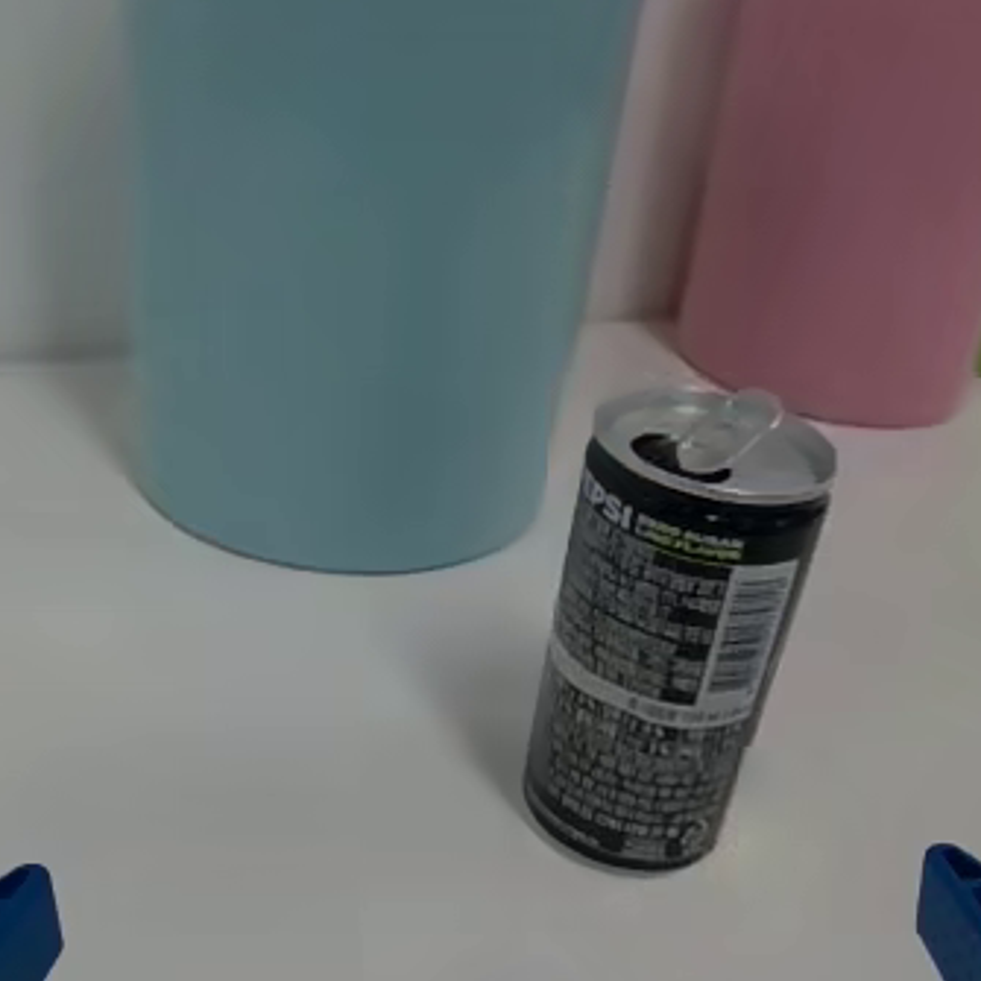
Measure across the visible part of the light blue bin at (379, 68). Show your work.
Real size: about 13.9 cm
Opposite edges: (135, 113), (602, 200)
Size in pixels = sqrt((602 - 135)^2 + (200 - 113)^2) = 475 px
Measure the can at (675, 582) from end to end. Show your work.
Real size: about 11.1 cm
Opposite edges: (594, 855), (732, 395)
Size in pixels = sqrt((732 - 594)^2 + (855 - 395)^2) = 480 px
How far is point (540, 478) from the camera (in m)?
0.407
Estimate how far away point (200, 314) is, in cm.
34.0
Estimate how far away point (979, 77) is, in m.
0.465
